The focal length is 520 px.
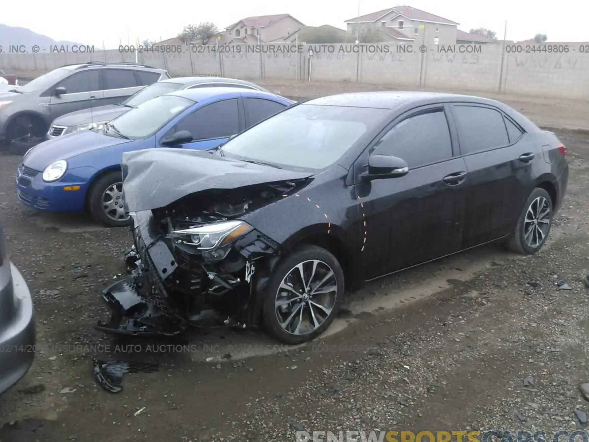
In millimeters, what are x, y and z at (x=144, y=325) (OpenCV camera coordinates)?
(-1009, 701, 3540)

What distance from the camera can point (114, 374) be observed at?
345 centimetres

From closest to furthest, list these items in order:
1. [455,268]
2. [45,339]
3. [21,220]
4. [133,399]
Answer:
[133,399], [45,339], [455,268], [21,220]

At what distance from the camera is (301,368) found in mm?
3569

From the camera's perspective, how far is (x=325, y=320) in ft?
12.9

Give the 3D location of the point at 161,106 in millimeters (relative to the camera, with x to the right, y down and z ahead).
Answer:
(-1798, -1545, 7141)

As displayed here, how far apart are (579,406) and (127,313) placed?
9.79 ft

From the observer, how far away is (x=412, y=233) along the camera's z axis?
434 centimetres

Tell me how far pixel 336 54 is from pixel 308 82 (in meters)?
2.24

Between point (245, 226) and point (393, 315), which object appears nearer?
point (245, 226)

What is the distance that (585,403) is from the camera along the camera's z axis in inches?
127

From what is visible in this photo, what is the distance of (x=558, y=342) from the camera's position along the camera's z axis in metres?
3.91

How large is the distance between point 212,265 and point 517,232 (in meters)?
3.48

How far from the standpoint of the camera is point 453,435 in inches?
116

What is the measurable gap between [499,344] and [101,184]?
185 inches

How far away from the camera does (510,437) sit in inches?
115

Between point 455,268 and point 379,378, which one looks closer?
point 379,378

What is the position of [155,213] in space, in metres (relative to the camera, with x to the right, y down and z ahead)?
(-1.00, -0.05, 3.80)

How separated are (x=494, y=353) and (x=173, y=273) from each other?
236 centimetres

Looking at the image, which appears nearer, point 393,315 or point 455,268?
point 393,315

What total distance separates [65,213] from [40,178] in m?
0.88

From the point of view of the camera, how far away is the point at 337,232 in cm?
385

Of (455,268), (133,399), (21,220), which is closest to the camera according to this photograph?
(133,399)
